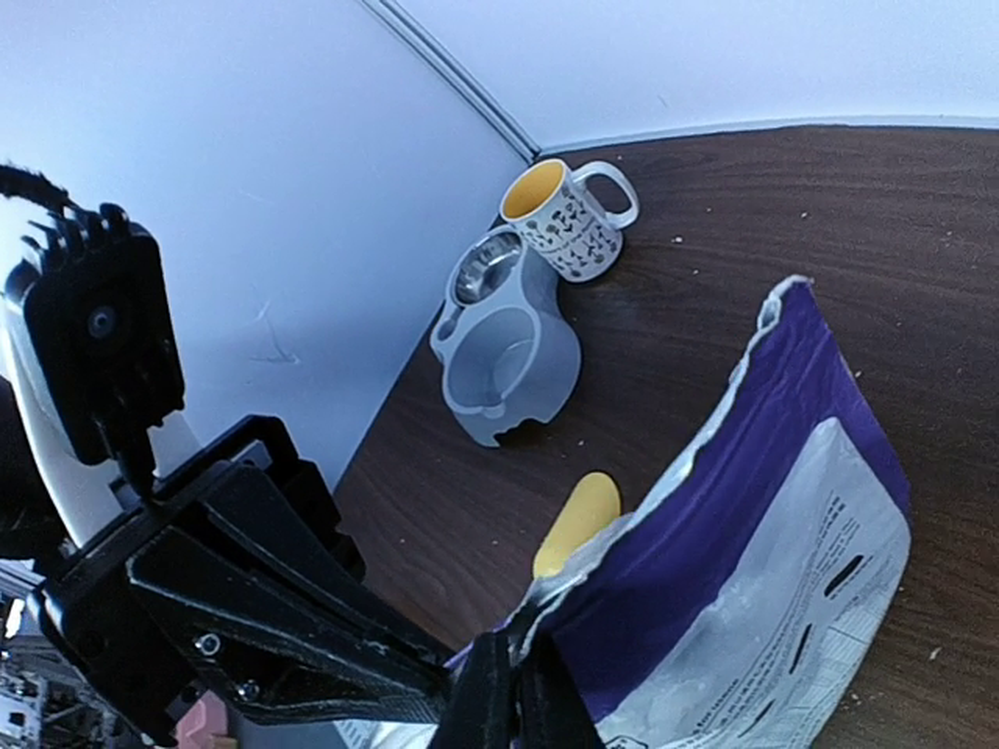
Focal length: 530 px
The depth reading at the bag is 4 inches.
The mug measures 5 inches across.
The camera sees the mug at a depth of 20 inches.
